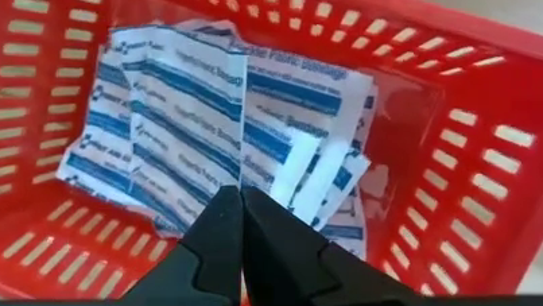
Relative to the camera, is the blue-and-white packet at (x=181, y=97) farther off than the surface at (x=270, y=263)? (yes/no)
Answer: yes
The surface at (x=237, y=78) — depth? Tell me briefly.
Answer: Somewhere near 5.4 inches.
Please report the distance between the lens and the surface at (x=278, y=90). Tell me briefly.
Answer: It's about 5.5 inches away.
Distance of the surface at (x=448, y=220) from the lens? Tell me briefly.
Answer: 5.4 inches.
